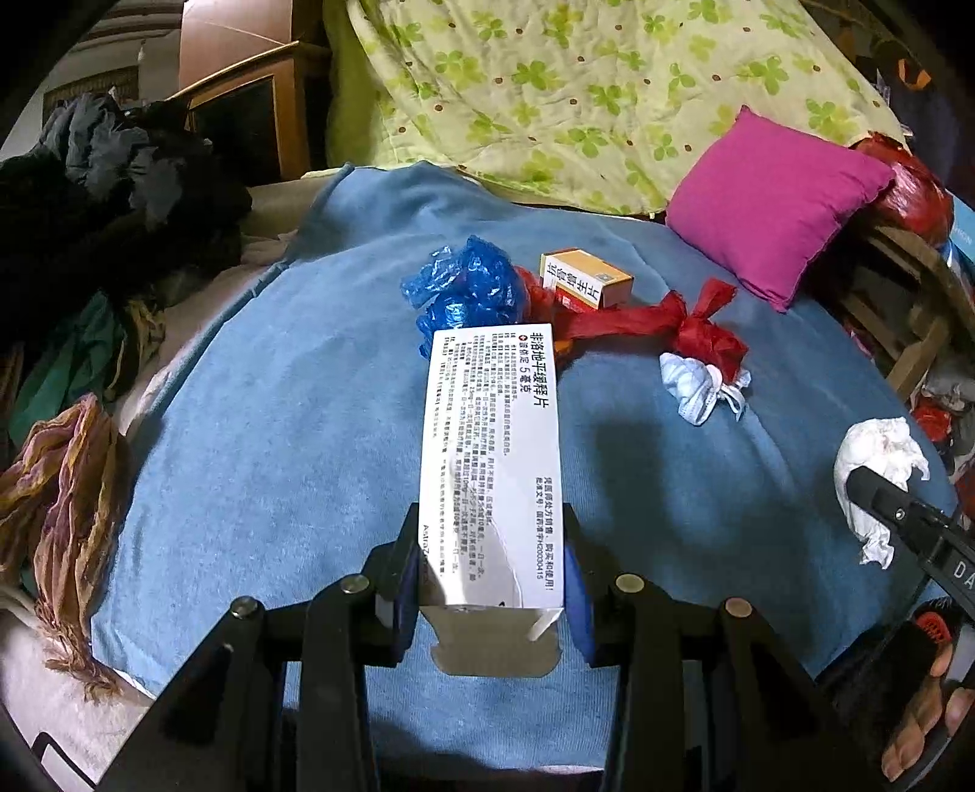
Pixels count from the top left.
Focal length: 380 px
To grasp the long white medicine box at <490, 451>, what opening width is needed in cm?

4.0 cm

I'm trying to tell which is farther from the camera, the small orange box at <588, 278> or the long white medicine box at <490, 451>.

The small orange box

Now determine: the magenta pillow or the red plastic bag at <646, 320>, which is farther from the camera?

The magenta pillow

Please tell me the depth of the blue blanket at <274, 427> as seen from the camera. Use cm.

23.8 cm

